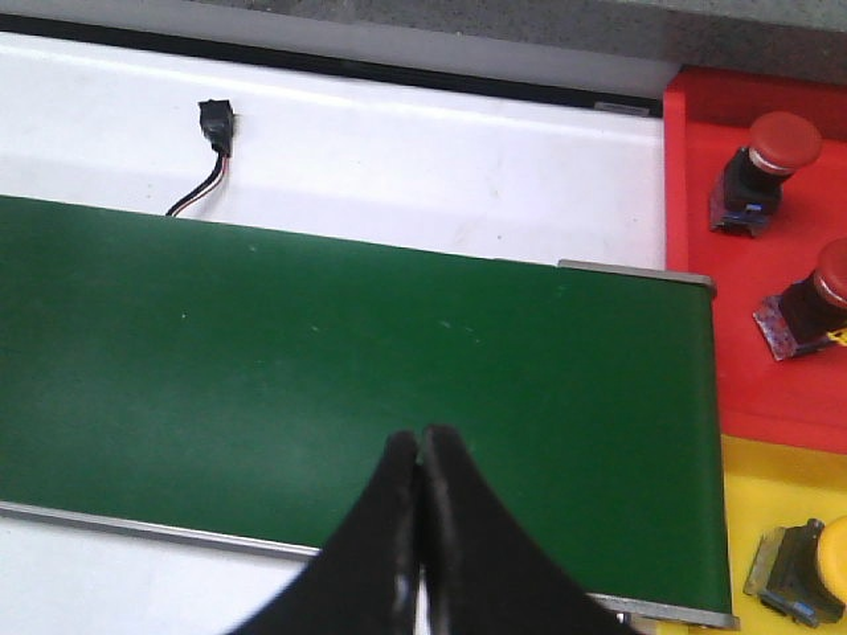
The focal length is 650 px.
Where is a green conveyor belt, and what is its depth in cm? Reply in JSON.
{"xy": [207, 376], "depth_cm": 29.9}
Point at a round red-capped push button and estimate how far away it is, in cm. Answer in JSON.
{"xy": [786, 139], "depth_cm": 35.4}
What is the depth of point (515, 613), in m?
0.063
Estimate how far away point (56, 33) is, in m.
0.491
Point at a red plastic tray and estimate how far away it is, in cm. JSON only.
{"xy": [789, 402], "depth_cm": 36.5}
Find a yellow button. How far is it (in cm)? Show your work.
Location: (834, 539)
Edge pixels: (831, 523), (831, 592)
Apparent size = 592 - 523 = 69 px
Real size ≈ 2.6 cm
Depth = focal length · real size / apparent size = 650 · 2.6 / 69 = 24.5 cm
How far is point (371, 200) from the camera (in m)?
0.429
